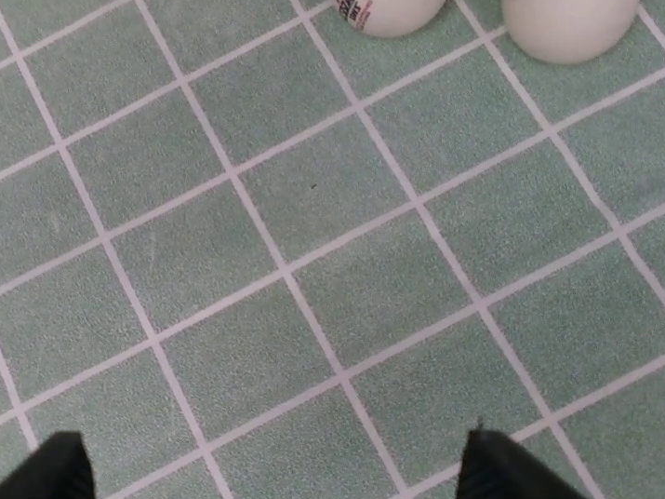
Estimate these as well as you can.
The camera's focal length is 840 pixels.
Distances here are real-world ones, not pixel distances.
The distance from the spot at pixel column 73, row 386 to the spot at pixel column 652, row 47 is twenty-two centimetres.
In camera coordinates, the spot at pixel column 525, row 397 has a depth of twenty-six centimetres.
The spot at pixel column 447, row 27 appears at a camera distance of twenty-nine centimetres.
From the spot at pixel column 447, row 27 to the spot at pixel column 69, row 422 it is eighteen centimetres.
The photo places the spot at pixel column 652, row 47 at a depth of twenty-nine centimetres.
